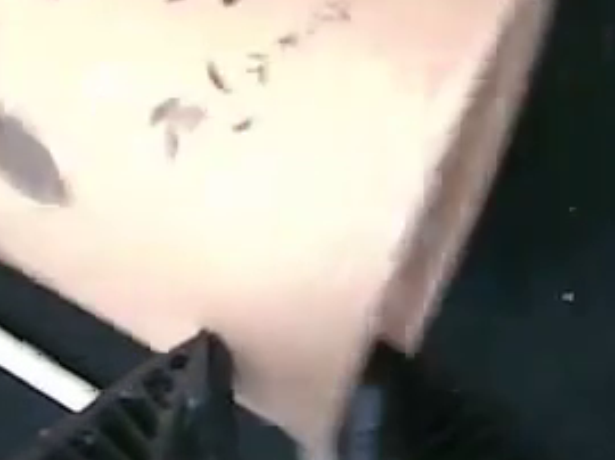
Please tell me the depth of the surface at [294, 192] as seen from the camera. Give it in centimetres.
The depth is 12.2 cm.
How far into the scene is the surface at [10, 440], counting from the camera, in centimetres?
Looks like 21.4 cm.
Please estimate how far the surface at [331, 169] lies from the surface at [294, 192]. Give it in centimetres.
It comes to 0.5 cm.
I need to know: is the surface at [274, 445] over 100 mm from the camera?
Yep
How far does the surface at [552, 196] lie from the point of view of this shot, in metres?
Somewhere near 0.189 m.
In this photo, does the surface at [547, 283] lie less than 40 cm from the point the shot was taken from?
Yep
